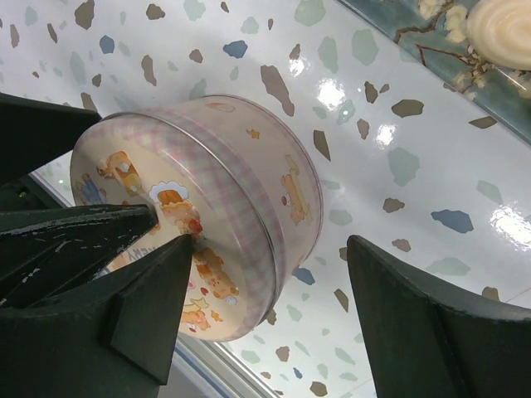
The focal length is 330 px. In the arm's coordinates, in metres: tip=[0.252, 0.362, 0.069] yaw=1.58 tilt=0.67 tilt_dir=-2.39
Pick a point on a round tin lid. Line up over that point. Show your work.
Round tin lid: pixel (129, 159)
Going straight down, the gripper lands at: (268, 243)
Offset right in the image: about -0.061 m
Offset up in the image: about 0.037 m
Image right, in the arm's axes = (cos(yaw), sin(yaw)) = (cos(1.58), sin(1.58)) = (-0.009, 1.000)
Image up, in the arm's axes = (-sin(yaw), cos(yaw)) = (-1.000, -0.009)
Move = offset right * image right + offset up * image up = -0.061 * (-0.009, 1.000) + 0.037 * (-1.000, -0.009) = (-0.036, -0.061) m
Goal = tip + move = (0.252, 0.362) + (-0.036, -0.061) = (0.216, 0.301) m
Distance to move = sqrt((-0.036)^2 + (-0.061)^2) = 0.071 m
Lined up to begin with (within 0.02 m)? 0.071 >= 0.02, so no
